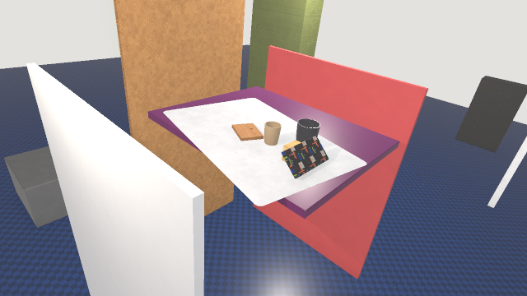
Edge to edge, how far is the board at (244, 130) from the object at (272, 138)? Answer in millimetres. Around 11mm.
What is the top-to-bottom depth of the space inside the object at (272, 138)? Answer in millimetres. Around 67mm.
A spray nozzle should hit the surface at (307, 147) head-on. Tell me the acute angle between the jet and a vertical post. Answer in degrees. Around 44 deg.
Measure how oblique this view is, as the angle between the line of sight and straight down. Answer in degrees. Around 61 deg.
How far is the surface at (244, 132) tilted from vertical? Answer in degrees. Around 90 deg.
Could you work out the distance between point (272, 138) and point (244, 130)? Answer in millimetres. Around 129mm.
